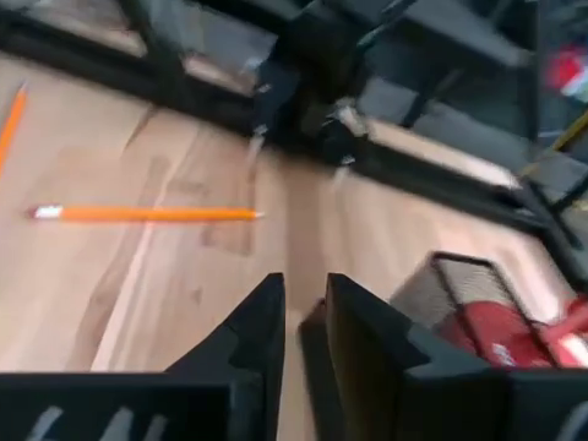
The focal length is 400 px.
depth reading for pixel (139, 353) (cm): 23.2
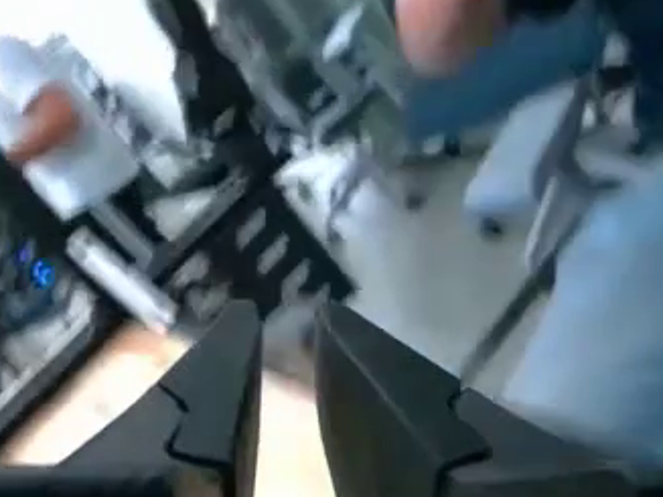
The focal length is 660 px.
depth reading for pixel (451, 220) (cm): 234.3
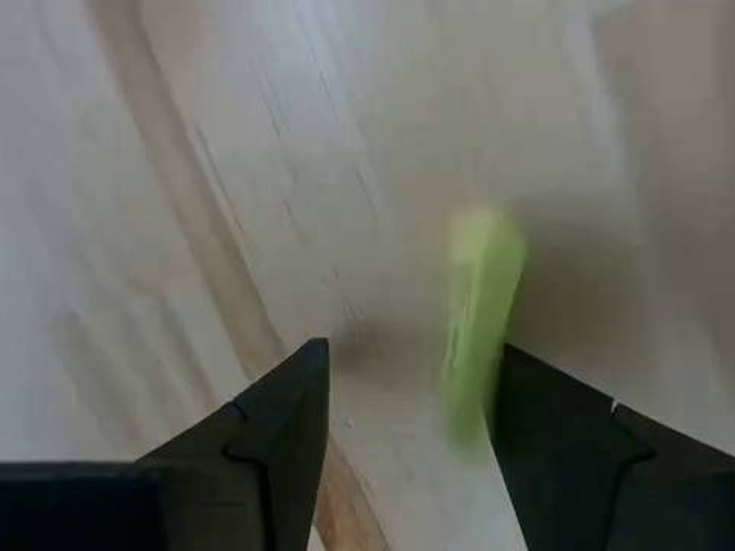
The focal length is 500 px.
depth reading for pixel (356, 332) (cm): 11.3
